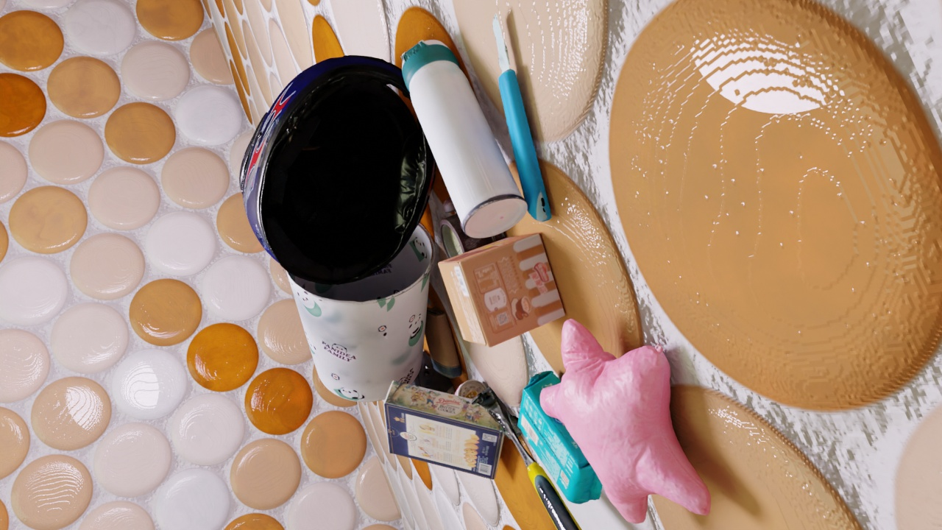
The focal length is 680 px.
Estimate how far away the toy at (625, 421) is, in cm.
58.7
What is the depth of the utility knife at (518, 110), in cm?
63.3
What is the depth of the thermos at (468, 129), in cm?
69.8
